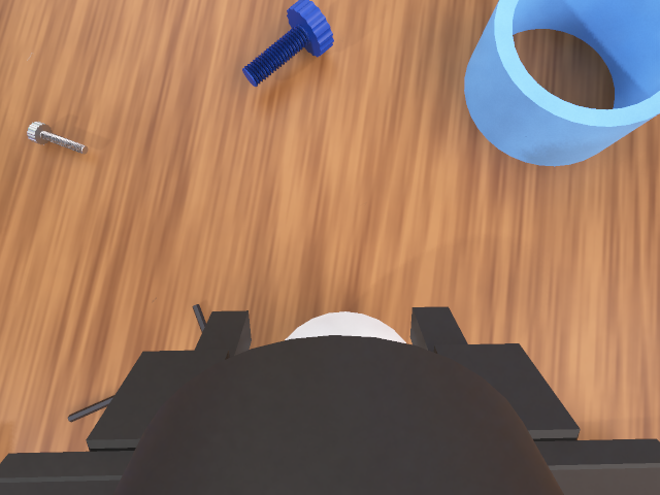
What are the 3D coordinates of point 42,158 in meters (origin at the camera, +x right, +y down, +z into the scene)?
(-0.164, -0.051, 0.239)

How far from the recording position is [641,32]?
211 millimetres

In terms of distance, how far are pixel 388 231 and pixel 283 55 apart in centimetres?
11.1

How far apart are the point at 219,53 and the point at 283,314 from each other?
157 mm

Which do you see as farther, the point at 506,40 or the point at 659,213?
the point at 659,213

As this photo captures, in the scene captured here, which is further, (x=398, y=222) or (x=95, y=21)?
(x=95, y=21)

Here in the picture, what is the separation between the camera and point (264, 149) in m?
0.236

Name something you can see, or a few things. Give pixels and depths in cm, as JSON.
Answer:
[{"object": "bolt", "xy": [301, 35], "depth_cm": 22.7}]

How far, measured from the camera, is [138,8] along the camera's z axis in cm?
25.3

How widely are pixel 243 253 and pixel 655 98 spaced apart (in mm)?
206

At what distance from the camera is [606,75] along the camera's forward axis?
0.237m

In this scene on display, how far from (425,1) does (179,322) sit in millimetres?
232

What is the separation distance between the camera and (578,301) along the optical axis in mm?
217

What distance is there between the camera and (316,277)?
223 mm

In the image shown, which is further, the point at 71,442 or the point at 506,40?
the point at 71,442

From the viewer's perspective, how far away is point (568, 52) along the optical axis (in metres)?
0.241

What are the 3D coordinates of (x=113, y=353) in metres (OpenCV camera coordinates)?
(-0.113, 0.055, 0.219)

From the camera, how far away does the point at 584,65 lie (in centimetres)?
23.9
